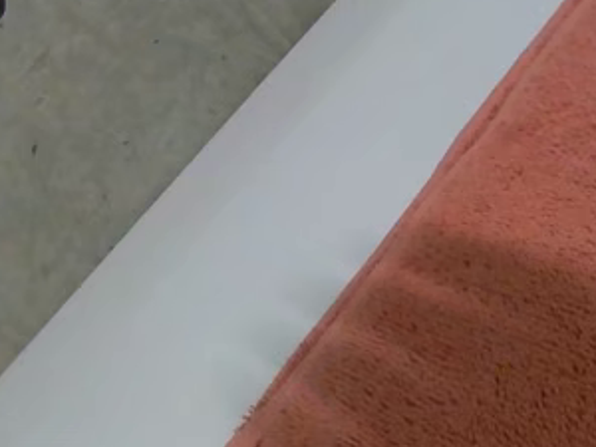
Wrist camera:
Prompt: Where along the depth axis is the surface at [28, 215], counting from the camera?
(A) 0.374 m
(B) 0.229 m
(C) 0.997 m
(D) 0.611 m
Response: D

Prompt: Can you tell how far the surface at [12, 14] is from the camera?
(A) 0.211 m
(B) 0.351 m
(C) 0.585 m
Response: C

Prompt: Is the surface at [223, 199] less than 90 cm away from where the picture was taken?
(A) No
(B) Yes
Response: B

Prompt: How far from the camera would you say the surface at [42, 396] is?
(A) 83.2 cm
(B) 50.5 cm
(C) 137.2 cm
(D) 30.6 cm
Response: B

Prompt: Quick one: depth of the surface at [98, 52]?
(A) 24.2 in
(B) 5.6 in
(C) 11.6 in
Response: A

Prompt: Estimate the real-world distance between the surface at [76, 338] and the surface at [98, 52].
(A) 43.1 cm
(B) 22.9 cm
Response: B

